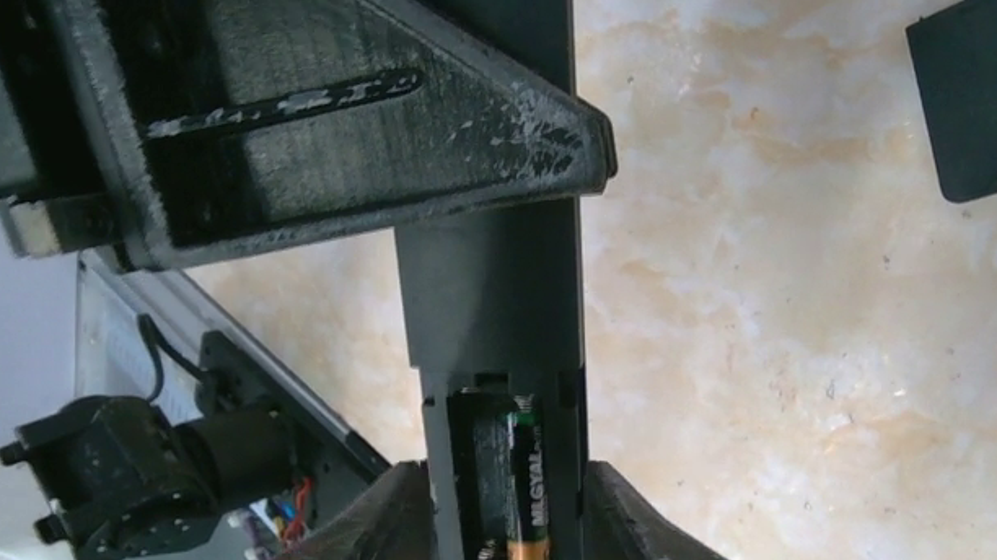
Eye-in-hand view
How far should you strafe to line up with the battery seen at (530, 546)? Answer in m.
right 0.006
